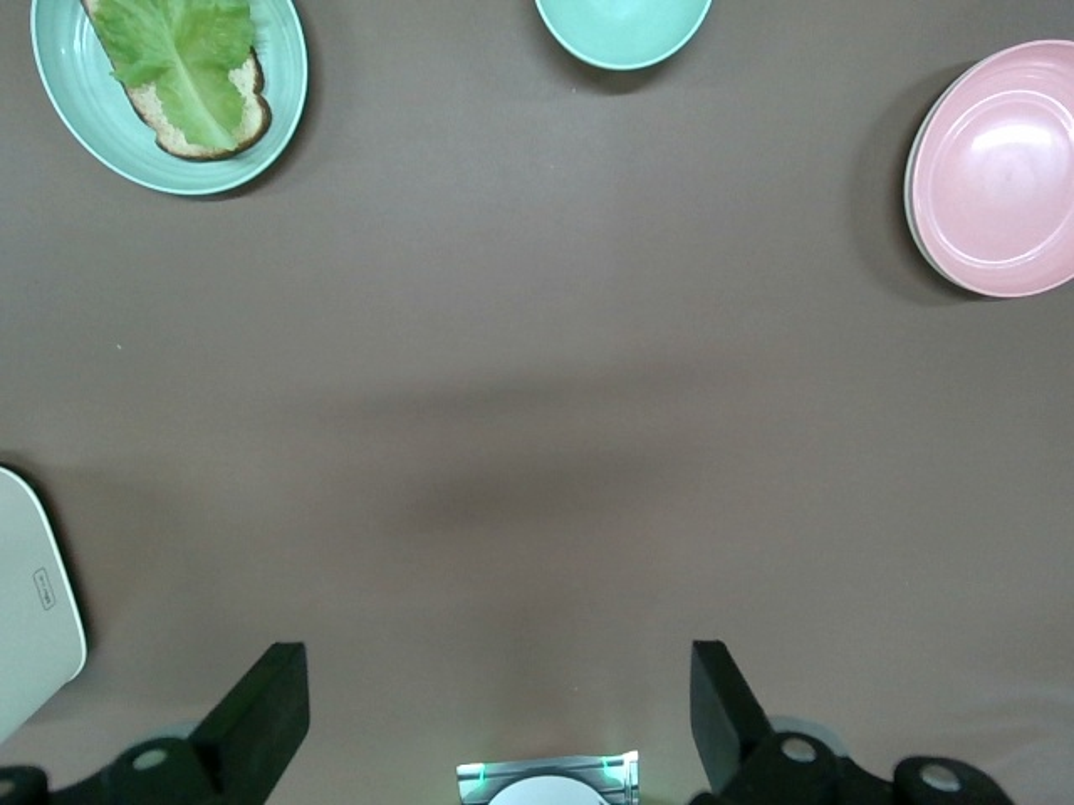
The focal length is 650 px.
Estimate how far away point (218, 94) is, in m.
0.48
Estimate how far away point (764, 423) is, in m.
0.60
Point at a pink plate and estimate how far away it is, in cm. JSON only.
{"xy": [1001, 168], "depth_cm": 54.2}
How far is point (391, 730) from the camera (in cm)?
67.5
